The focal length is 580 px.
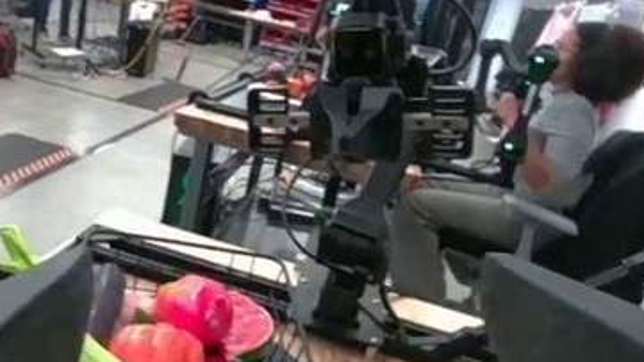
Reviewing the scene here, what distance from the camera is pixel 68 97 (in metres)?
4.701

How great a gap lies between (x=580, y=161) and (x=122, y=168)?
8.525 feet

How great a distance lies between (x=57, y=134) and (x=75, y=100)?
3.258 feet

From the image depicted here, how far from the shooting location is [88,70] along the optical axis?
18.283ft

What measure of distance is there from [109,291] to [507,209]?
1.724m

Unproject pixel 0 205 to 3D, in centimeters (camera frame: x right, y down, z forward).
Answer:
(-157.7, 12.3, 265.4)

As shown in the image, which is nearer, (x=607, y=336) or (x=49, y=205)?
(x=607, y=336)

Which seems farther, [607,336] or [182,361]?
[182,361]

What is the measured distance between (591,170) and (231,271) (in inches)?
65.00

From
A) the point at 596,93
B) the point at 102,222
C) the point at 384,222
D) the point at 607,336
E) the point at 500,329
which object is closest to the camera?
the point at 607,336

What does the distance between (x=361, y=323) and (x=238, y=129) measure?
1089mm

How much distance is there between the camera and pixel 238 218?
2.612 meters

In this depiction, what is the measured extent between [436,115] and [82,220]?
8.502 ft

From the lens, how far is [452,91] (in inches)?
19.69

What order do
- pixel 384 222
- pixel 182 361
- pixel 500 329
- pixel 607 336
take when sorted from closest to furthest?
pixel 607 336, pixel 500 329, pixel 182 361, pixel 384 222

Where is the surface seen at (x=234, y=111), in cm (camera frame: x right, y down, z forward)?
(-30.1, -23.7, 194.6)

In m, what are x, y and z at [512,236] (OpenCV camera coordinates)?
(0.651, 0.191, 2.102)

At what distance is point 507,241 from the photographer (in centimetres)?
211.3

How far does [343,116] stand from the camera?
49.9 centimetres

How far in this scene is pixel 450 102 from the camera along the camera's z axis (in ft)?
1.643

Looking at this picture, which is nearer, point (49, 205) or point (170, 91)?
point (49, 205)

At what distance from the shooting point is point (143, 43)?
563.9 cm

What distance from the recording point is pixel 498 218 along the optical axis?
2.080 metres
